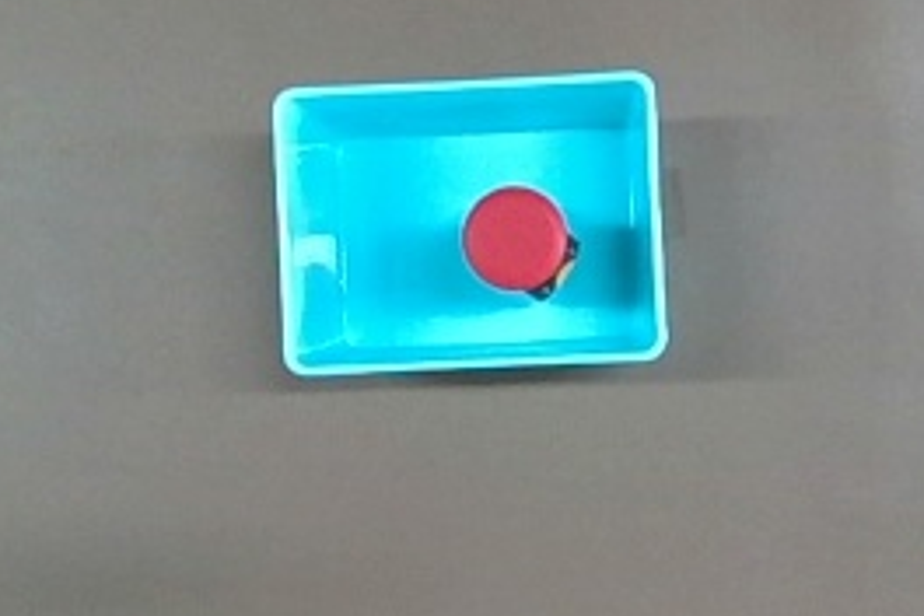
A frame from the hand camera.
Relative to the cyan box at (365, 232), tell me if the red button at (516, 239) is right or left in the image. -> Right
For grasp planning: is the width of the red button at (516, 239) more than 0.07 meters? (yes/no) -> No
